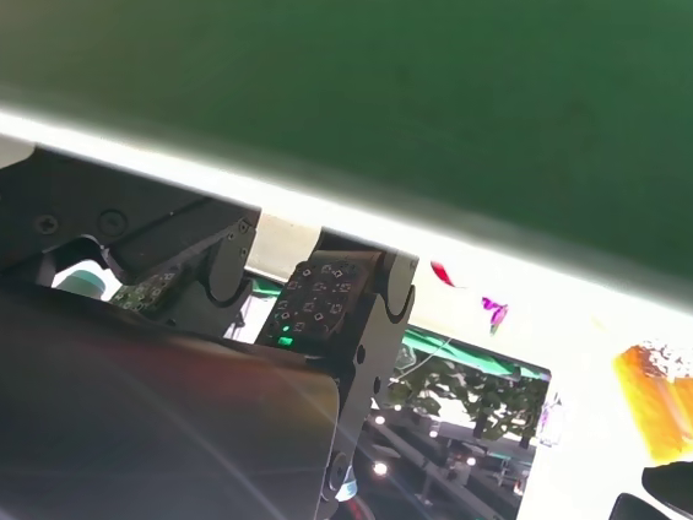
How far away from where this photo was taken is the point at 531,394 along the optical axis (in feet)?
13.248

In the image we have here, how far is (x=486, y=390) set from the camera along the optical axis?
13.342 feet

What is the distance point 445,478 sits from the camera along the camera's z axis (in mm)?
5708

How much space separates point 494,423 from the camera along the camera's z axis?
4.121m
